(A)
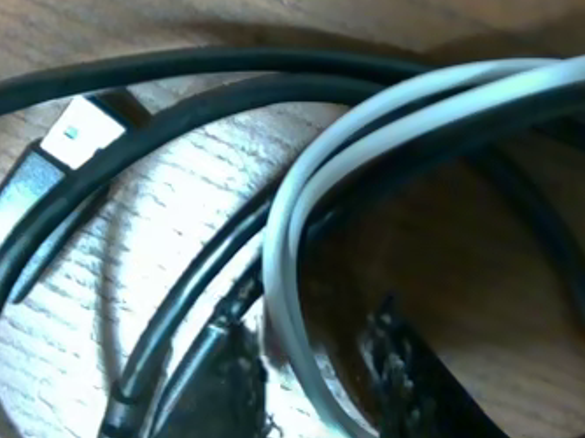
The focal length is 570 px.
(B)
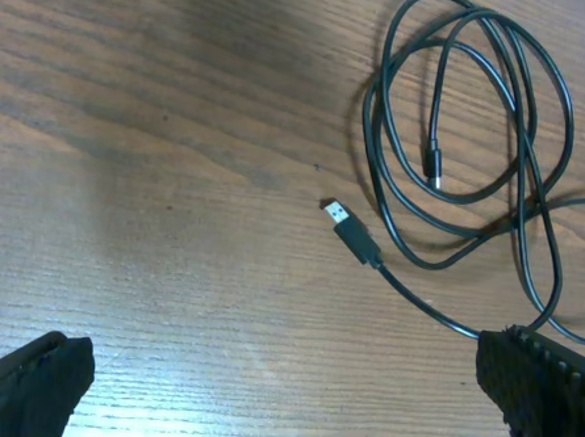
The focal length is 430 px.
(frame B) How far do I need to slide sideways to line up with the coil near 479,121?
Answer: Right: 5.4in
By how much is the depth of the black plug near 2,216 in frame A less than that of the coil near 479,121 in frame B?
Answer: 7.7in
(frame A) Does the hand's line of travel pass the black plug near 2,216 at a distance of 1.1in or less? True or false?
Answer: False
